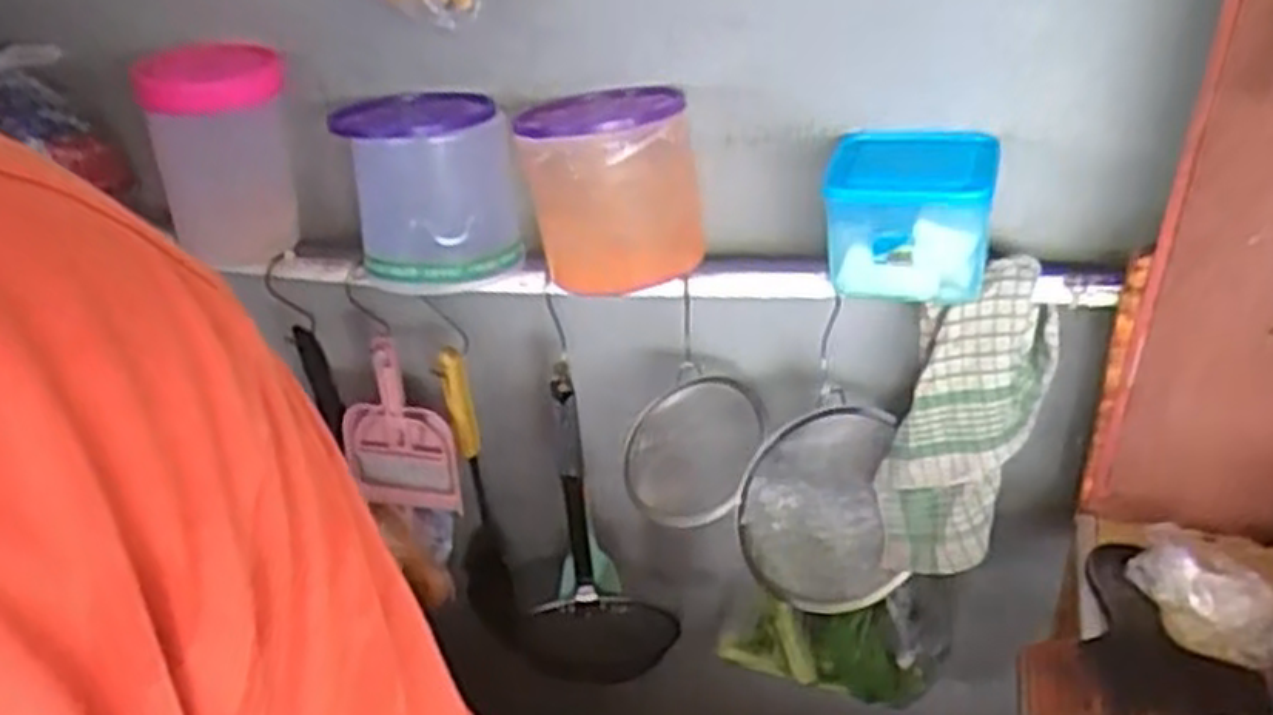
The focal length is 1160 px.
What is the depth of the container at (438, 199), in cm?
100.7
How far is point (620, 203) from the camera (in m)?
0.899
